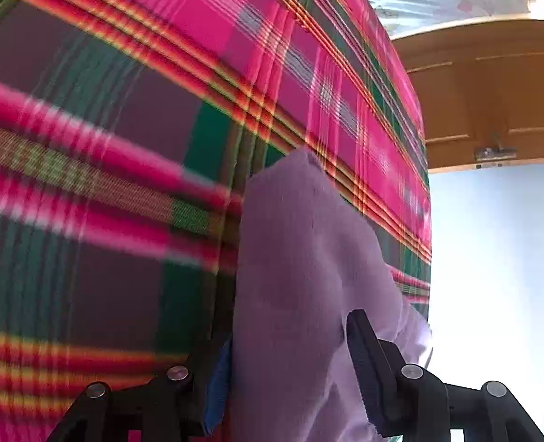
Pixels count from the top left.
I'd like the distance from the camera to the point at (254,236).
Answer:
4.4 in.
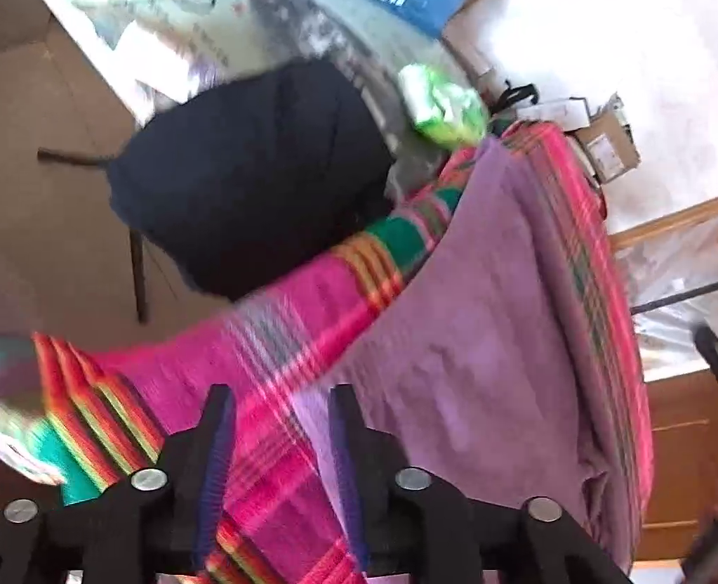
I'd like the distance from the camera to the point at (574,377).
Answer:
13.9 in.
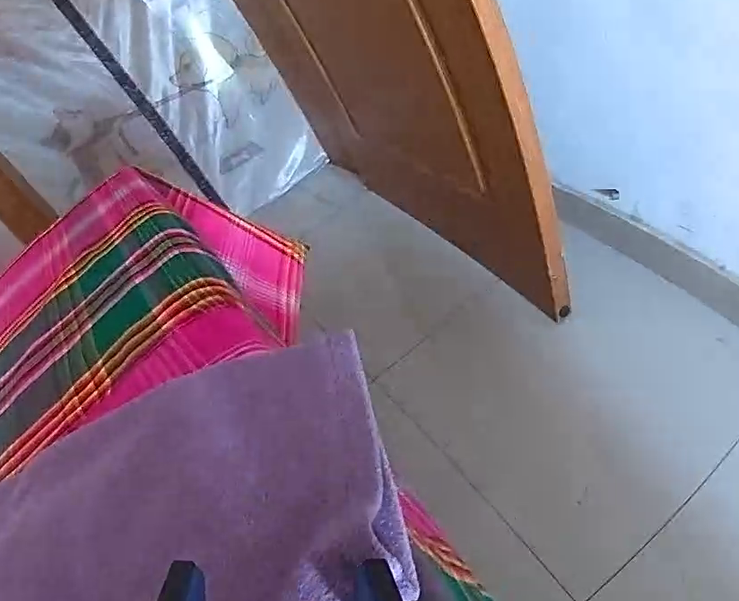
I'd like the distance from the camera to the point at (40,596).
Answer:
5.4 in.
